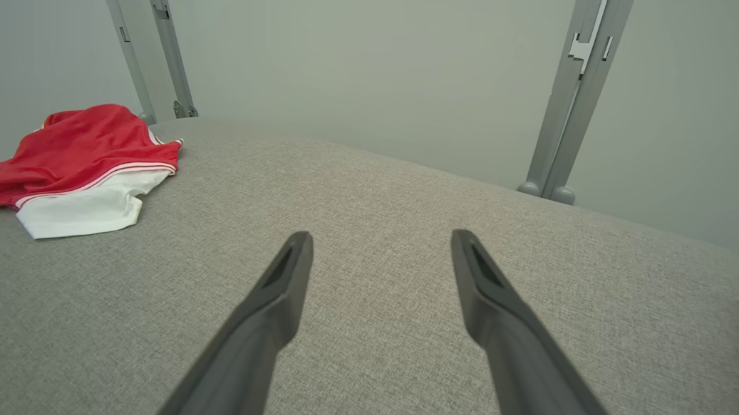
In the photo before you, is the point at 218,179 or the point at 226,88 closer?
the point at 218,179

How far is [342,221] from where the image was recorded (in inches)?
12.12

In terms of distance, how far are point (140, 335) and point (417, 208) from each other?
23.3 centimetres

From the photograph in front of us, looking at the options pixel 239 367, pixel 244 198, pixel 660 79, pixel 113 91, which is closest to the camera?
pixel 239 367

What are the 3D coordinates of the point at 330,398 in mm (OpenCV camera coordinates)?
(-20, 101, 182)

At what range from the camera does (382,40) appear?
0.637 m

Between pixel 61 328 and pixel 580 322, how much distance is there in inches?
13.19

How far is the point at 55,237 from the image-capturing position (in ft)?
0.948

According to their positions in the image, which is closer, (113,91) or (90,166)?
(90,166)

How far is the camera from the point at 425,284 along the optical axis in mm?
247

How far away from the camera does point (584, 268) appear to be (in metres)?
0.267

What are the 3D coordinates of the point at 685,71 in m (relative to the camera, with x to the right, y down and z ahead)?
(0.435, -0.188, 0.470)

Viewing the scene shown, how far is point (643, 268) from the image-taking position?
272 mm

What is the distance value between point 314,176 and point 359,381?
23.2cm

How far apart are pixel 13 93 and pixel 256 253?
77.2 centimetres

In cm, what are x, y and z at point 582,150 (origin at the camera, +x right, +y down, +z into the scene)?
(35.3, -9.5, 57.8)

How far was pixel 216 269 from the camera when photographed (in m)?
0.258

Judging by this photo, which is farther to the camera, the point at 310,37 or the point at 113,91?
the point at 113,91

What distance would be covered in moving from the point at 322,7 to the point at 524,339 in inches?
28.43

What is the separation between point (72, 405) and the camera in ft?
0.595

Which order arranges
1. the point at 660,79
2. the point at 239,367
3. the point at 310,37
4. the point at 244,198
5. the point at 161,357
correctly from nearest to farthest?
the point at 239,367, the point at 161,357, the point at 244,198, the point at 660,79, the point at 310,37

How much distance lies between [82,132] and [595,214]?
0.589m

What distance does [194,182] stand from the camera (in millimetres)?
362
